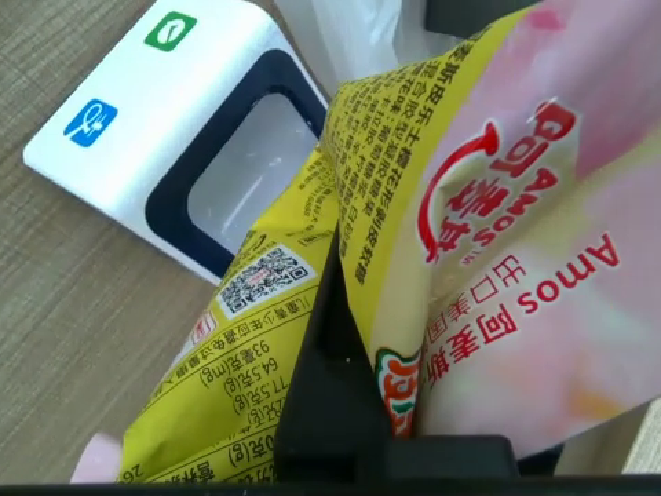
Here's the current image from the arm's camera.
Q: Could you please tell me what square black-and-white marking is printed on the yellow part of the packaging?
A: It is a QR code.
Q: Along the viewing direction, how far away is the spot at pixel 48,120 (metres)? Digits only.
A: 0.169
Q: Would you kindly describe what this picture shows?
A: A close-up view shows a black gripper at shiny yellow and pink Amos packaging, with a white device bearing green and blue logos on a wood-grain surface behind it.
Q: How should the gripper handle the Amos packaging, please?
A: Hold it gently but securely, since the soft wrapping can crumple or tear if squeezed too hard.
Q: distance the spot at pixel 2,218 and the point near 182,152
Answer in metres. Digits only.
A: 0.080
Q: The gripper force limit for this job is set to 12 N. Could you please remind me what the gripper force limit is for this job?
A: 12 N
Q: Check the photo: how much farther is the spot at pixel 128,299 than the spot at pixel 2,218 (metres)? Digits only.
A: 0.057
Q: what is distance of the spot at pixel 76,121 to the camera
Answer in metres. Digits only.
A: 0.159
